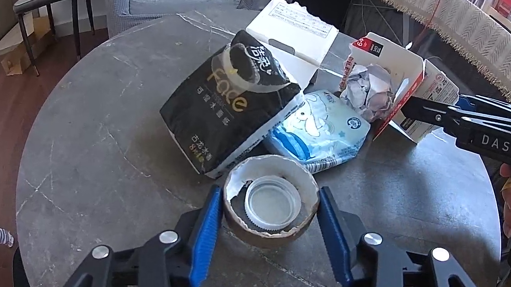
Suppose the black tissue pack at (228, 106) is centered in the frame; which way should the camera turn to center the pale blue wipes pack at (323, 134) instead, right or left?
a) left b) right
b)

Reading the objects left to right like words in a sentence, does the pale blue wipes pack at (323, 134) come after or before the black tissue pack at (228, 106)?
a) after b) before
a)

